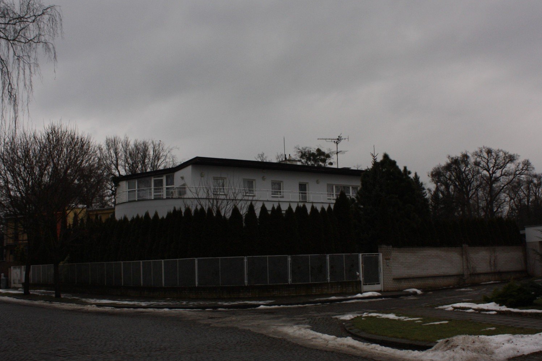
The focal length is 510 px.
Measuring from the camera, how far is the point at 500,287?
26.1 metres

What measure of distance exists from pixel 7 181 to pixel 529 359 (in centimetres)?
2841

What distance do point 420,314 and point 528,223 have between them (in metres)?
48.2

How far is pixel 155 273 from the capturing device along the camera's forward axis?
2716 cm

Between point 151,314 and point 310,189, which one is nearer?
point 151,314

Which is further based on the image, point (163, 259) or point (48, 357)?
point (163, 259)

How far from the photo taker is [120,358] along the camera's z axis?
31.4 feet

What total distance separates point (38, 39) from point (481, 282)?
2920 centimetres

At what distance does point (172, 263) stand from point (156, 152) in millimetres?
35804

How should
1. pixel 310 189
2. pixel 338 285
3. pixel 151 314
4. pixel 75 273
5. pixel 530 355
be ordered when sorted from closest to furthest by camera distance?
pixel 530 355
pixel 151 314
pixel 338 285
pixel 75 273
pixel 310 189

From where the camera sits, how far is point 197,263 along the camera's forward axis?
2503 centimetres

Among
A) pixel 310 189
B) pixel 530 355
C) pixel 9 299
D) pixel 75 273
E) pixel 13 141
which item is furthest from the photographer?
pixel 310 189

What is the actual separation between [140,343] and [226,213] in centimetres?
2559

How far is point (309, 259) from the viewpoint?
24758 millimetres

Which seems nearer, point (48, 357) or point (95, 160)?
point (48, 357)

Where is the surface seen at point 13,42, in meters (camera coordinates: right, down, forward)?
(-4.48, -2.41, 9.16)

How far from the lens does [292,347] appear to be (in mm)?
10598

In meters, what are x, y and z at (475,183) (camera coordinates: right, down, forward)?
(22.70, 0.32, 55.58)

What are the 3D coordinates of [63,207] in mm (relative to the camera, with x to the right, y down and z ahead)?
(-12439, 1661, 31077)

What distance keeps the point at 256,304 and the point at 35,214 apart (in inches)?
614

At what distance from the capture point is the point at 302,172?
145 feet

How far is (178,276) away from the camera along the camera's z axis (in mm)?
25770

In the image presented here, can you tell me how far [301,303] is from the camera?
2144 cm
